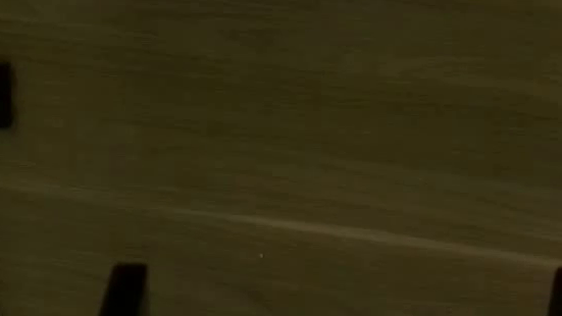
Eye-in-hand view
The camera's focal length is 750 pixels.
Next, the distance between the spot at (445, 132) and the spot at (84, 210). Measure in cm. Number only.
37.1
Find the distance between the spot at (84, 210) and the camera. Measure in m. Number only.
0.757
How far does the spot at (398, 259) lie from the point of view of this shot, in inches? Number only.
31.6
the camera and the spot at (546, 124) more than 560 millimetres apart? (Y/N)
Y.
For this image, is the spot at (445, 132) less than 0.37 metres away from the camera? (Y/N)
N.
